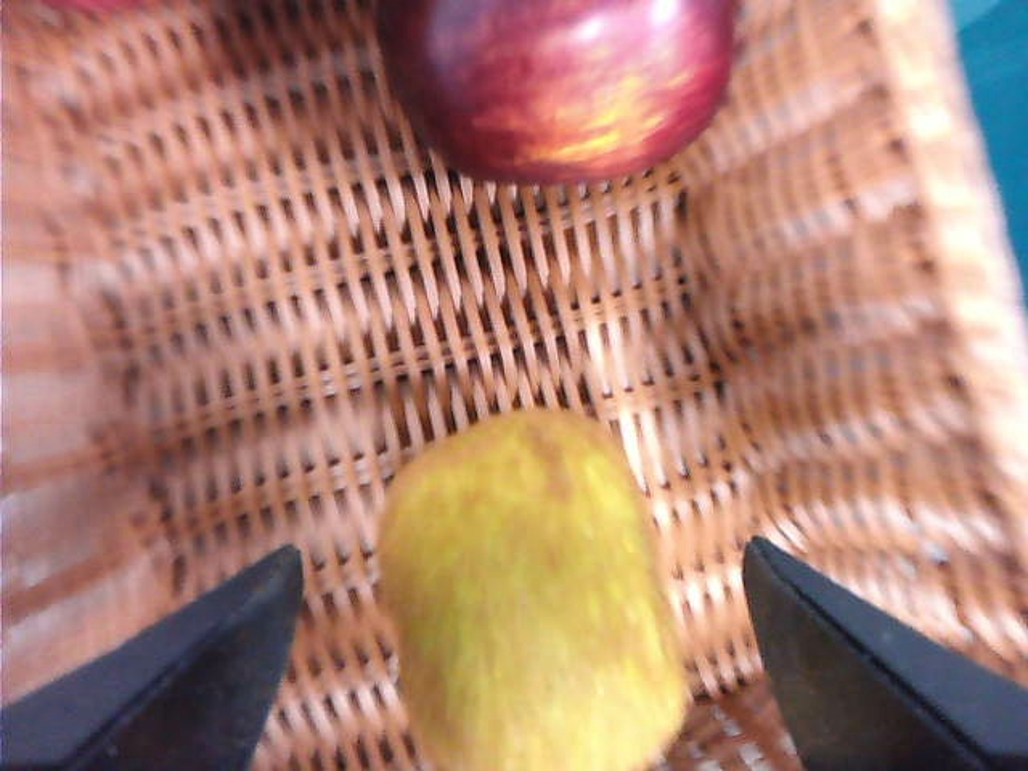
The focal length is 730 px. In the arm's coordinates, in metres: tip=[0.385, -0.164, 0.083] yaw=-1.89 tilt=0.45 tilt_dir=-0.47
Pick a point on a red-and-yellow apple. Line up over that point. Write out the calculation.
Red-and-yellow apple: pixel (554, 73)
Spot straight below the gripper: (531, 561)
Offset right in the picture: about 0.004 m
Offset up in the picture: about 0.080 m
Picture right, in the arm's axes = (cos(yaw), sin(yaw)) = (cos(-1.89), sin(-1.89)) = (-0.314, -0.949)
Picture up, in the arm's axes = (-sin(yaw), cos(yaw)) = (0.949, -0.314)
Move = offset right * picture right + offset up * picture up = 0.004 * (-0.314, -0.949) + 0.080 * (0.949, -0.314) = (0.075, -0.029) m
New position = tip + move = (0.385, -0.164) + (0.075, -0.029) = (0.460, -0.193) m
Length of the move = sqrt(0.075^2 + (-0.029)^2) = 0.080 m
Already lined up (within 0.02 m)? 0.080 >= 0.02, so no
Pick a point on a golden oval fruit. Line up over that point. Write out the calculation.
Golden oval fruit: pixel (530, 596)
Spot straight below the gripper: (531, 561)
Offset right in the picture: about -0.001 m
Offset up in the picture: about -0.004 m
Picture right, in the arm's axes = (cos(yaw), sin(yaw)) = (cos(-1.89), sin(-1.89)) = (-0.314, -0.949)
Picture up, in the arm's axes = (-sin(yaw), cos(yaw)) = (0.949, -0.314)
Move = offset right * picture right + offset up * picture up = -0.001 * (-0.314, -0.949) + (-0.004) * (0.949, -0.314) = (-0.003, 0.002) m
New position = tip + move = (0.385, -0.164) + (-0.003, 0.002) = (0.382, -0.162) m
Length of the move = sqrt((-0.003)^2 + 0.002^2) = 0.004 m
Already lined up (within 0.02 m)? 0.004 < 0.02, so yes
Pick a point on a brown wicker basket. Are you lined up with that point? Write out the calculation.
Brown wicker basket: pixel (243, 289)
Spot straight below the gripper: (531, 561)
Offset right in the picture: about -0.061 m
Offset up in the picture: about 0.055 m
Picture right, in the arm's axes = (cos(yaw), sin(yaw)) = (cos(-1.89), sin(-1.89)) = (-0.314, -0.949)
Picture up, in the arm's axes = (-sin(yaw), cos(yaw)) = (0.949, -0.314)
Move = offset right * picture right + offset up * picture up = -0.061 * (-0.314, -0.949) + 0.055 * (0.949, -0.314) = (0.071, 0.041) m
New position = tip + move = (0.385, -0.164) + (0.071, 0.041) = (0.456, -0.123) m
Length of the move = sqrt(0.071^2 + 0.041^2) = 0.082 m
Lined up (within 0.02 m)? 0.082 >= 0.02, so no
